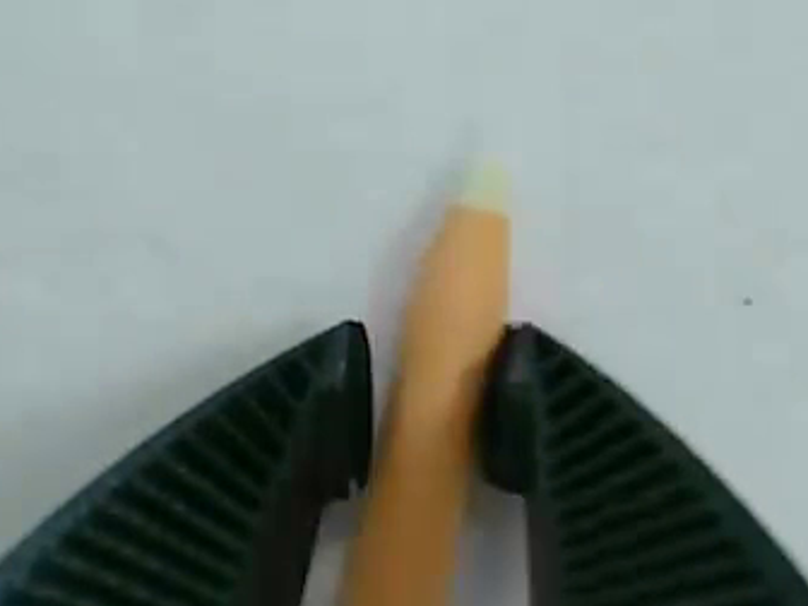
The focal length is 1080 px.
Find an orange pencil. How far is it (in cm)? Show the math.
Pixel: (443, 337)
Edges: (376, 461), (468, 481)
Span in the image = √((468 − 376)² + (481 − 461)²) = 94 px
Physical span ≈ 1.1 cm
Depth = focal length × physical span / span in the image = 1080 × 1.1 / 94 = 12.6 cm
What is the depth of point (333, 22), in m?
0.148
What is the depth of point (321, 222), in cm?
14.5
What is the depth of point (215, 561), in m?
0.094
